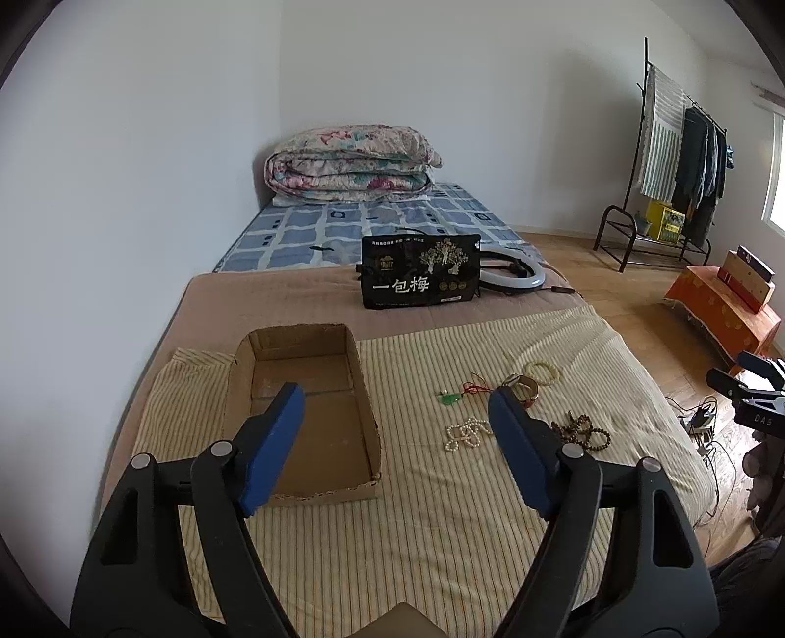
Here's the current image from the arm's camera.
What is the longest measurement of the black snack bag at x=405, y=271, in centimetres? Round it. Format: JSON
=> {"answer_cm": 24}
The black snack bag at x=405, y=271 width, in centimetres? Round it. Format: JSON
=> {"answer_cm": 14}
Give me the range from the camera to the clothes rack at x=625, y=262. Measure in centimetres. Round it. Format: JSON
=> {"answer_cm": 152}
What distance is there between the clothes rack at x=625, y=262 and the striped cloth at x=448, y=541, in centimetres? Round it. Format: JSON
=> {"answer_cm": 200}
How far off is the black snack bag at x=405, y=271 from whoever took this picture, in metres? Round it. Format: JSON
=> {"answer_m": 0.57}
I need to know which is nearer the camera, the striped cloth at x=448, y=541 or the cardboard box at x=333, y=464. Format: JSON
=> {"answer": "striped cloth"}
